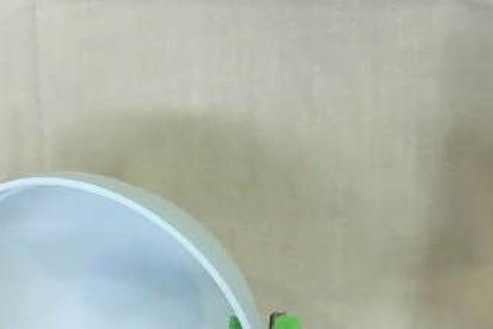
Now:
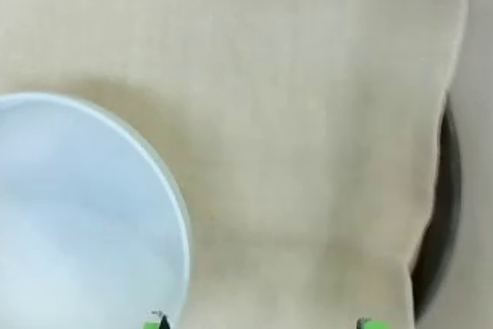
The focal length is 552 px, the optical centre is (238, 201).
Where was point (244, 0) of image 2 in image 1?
[315, 33]
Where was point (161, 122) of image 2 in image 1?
[230, 175]
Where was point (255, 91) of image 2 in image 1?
[334, 137]
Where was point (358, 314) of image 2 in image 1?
out of view
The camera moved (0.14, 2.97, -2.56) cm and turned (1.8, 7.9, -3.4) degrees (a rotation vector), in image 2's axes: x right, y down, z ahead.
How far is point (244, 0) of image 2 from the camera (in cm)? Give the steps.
In image 1: (315, 33)
Lens distortion: too large to triangulate
Depth ≈ 21.4 cm
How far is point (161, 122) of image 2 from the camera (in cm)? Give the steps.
In image 1: (230, 175)
Lens distortion: small
Corrected for the turn = (230, 175) rotated by (-1.8, -7.9, 3.4) degrees = (154, 189)
Parallax in y = 189 − 122 = 67 px
Pixels from centre = 189 − 201 = -12 px
Depth = (focal length × move down − pixels from centre × move ahead) ÷ parallax = (552 × 2.97 − (-12) × (-2.56)) ÷ 67 = (1639.44 − 30.72) ÷ 67 = 1608.72 ÷ 67 = 24.0 cm
